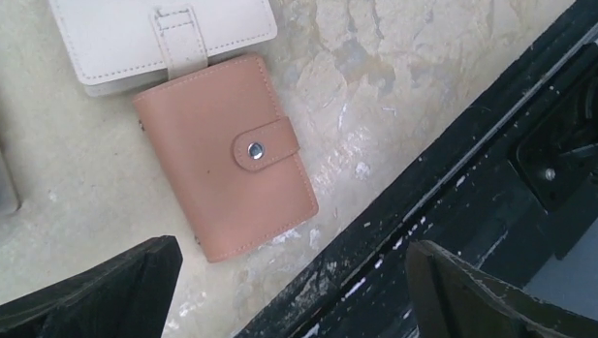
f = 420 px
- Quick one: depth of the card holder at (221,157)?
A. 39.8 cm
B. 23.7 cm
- B
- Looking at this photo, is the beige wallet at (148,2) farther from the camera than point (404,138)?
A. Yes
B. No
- B
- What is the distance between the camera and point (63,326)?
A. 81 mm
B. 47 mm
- A
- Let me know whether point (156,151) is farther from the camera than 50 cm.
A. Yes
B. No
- B
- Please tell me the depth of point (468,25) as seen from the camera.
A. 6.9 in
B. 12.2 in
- B
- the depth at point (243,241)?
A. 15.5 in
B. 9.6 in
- B
